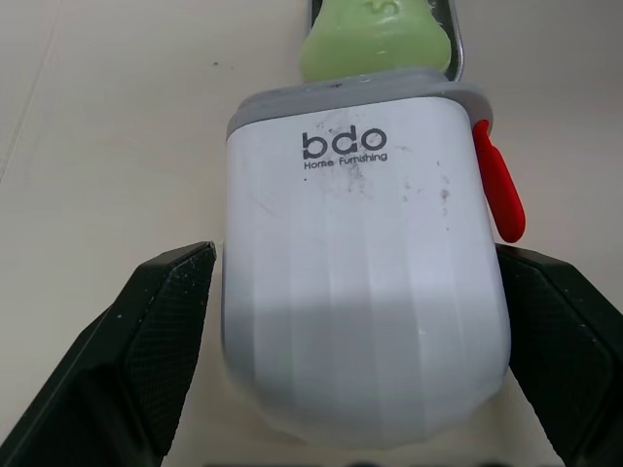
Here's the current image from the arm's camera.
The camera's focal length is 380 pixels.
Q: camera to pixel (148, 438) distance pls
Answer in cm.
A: 6.5 cm
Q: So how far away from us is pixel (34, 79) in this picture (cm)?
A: 18.9 cm
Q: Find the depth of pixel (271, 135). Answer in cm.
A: 9.1 cm
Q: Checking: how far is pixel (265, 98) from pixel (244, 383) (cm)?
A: 6.7 cm
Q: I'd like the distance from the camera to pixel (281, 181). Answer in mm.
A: 86 mm
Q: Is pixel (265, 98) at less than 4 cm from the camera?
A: No
